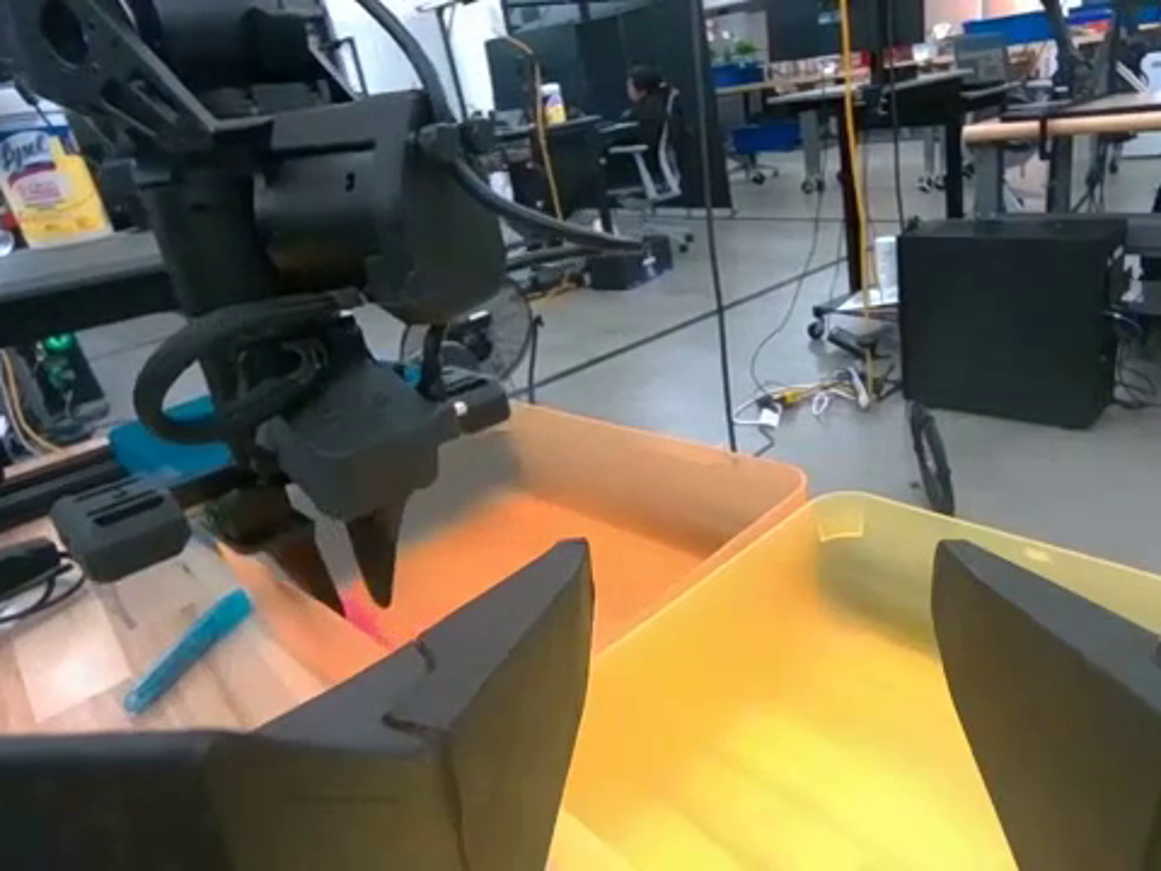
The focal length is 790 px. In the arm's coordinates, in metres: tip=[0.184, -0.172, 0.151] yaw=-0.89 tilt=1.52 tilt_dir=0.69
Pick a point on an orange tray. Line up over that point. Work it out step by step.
Orange tray: pixel (654, 521)
Where the gripper would land: below the picture
Offset right in the picture ≈ -0.051 m
Offset up in the picture ≈ 0.286 m
Picture right, in the arm's axes = (cos(yaw), sin(yaw)) = (cos(-0.89), sin(-0.89)) = (0.629, -0.777)
Picture up, in the arm's axes = (-sin(yaw), cos(yaw)) = (0.777, 0.629)
Move = offset right · picture right + offset up · picture up = -0.051 · (0.629, -0.777) + 0.286 · (0.777, 0.629) = (0.190, 0.220) m
New position = tip + move = (0.184, -0.172) + (0.190, 0.220) = (0.374, 0.048) m
Length of the move = √(0.190² + 0.220²) = 0.291 m
Lined up before the move (within 0.02 m)? 0.291 ≥ 0.02, so no
